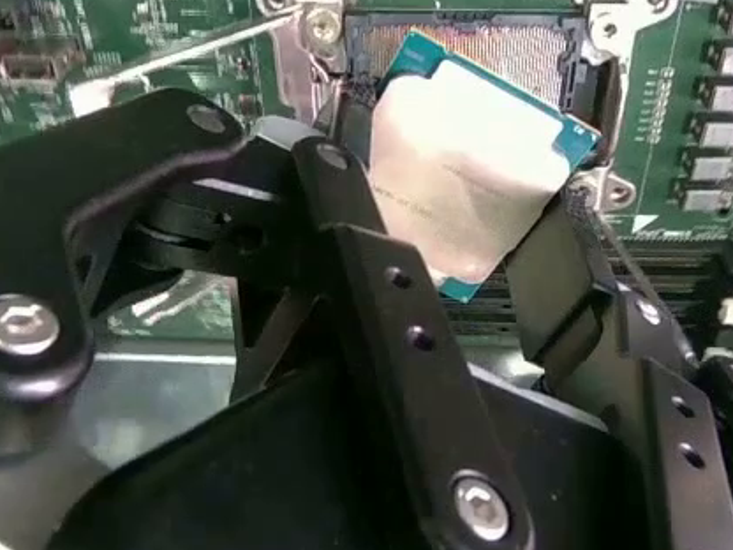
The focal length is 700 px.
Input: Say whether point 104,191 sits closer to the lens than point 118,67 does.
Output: Yes
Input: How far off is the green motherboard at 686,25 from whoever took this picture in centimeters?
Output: The depth of the green motherboard at 686,25 is 16.5 centimeters.
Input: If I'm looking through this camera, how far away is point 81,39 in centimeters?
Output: Along the camera's viewing axis, point 81,39 is 18.1 centimeters out.
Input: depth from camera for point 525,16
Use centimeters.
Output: The distance between the lens and point 525,16 is 16.4 centimeters.
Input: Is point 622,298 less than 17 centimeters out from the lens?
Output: Yes
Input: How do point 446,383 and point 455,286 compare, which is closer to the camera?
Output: Depth-wise, of point 446,383 and point 455,286, the nearer is point 446,383.
